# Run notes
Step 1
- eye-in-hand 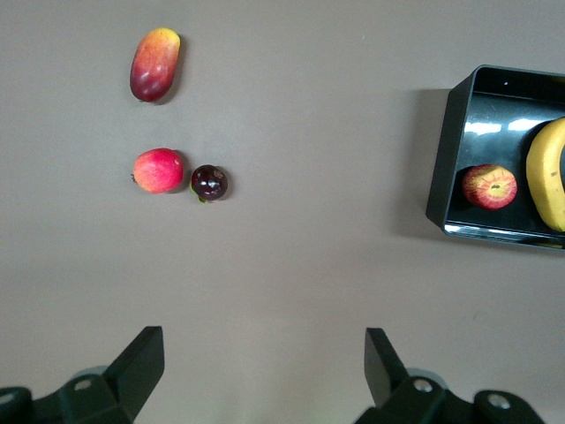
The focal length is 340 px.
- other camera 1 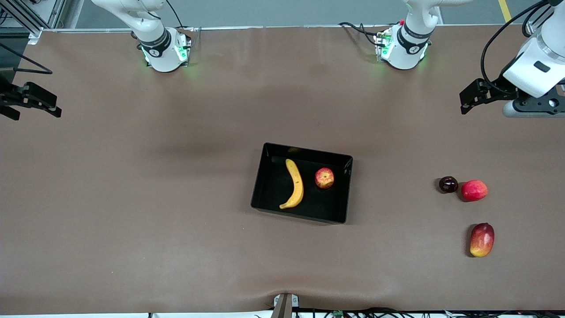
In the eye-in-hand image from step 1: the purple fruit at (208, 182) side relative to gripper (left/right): Left
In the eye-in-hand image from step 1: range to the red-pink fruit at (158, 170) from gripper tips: 45 cm
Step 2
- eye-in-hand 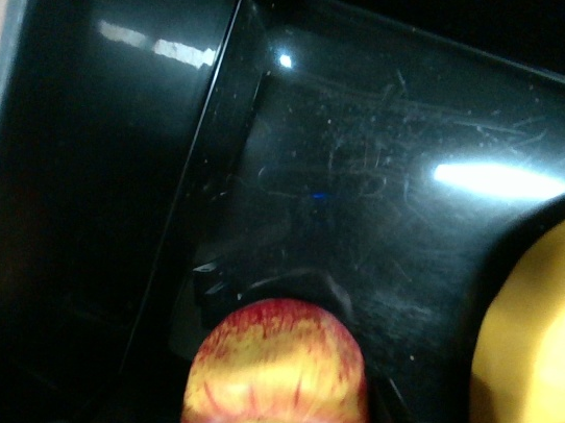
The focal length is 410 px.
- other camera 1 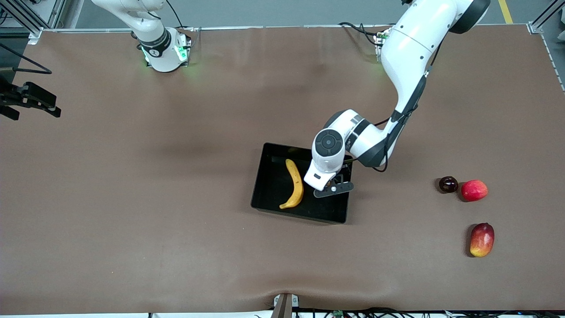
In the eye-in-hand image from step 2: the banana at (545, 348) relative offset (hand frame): Right: 10 cm, up: 3 cm, back: 3 cm
